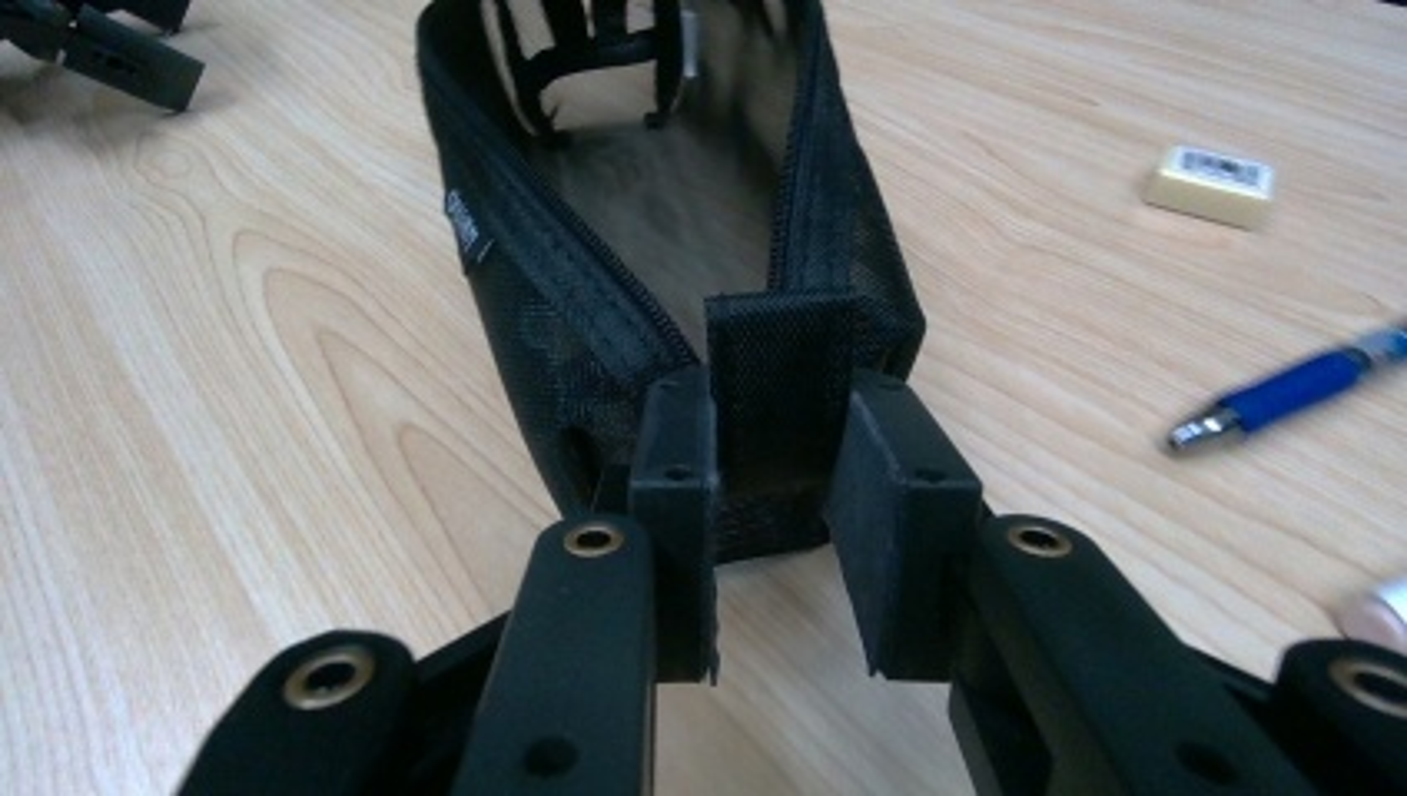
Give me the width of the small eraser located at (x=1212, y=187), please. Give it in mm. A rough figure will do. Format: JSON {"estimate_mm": 22}
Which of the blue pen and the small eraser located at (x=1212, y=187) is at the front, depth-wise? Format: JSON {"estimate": "blue pen"}
